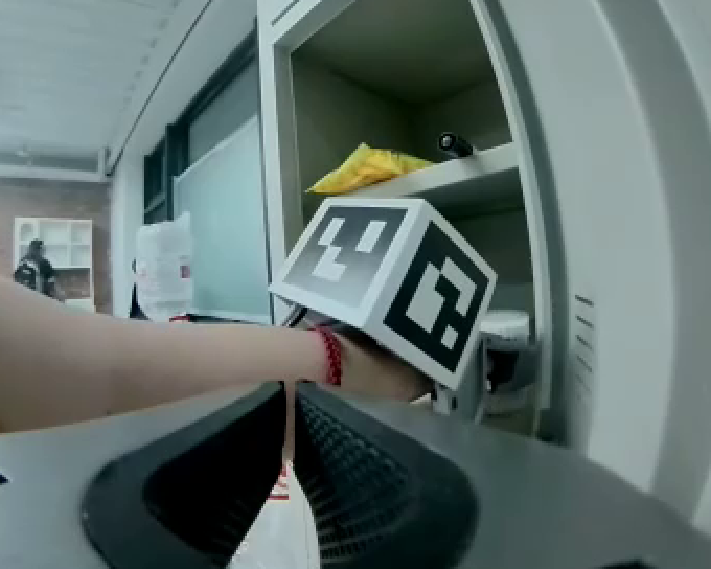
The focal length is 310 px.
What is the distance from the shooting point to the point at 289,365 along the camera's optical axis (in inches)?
4.88

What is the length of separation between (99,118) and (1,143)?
1.441 meters

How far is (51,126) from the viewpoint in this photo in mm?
2190

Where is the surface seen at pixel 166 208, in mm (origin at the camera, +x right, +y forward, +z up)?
(-1815, 2637, 695)

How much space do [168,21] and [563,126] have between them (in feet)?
8.458

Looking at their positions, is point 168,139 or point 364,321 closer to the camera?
point 364,321

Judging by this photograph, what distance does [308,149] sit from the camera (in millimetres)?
396

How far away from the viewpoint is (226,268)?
205.6 cm

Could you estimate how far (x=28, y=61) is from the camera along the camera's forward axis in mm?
1253

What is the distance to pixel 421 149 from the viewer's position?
65.4 centimetres

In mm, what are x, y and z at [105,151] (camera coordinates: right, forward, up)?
(-3233, 3070, 1645)

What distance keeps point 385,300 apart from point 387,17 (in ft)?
1.306

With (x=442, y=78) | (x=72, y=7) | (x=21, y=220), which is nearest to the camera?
(x=442, y=78)

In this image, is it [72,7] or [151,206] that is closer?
[72,7]

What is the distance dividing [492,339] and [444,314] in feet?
0.204

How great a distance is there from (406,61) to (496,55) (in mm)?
342

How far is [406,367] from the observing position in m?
0.150

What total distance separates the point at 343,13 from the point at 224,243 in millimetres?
1969

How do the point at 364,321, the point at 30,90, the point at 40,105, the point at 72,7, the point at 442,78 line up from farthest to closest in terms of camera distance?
the point at 40,105 → the point at 30,90 → the point at 72,7 → the point at 442,78 → the point at 364,321

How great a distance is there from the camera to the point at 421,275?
0.133m

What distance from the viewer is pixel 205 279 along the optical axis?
2.306 metres

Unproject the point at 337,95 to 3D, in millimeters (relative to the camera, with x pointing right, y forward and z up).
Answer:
(-20, 447, 299)

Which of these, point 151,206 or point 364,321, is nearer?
point 364,321
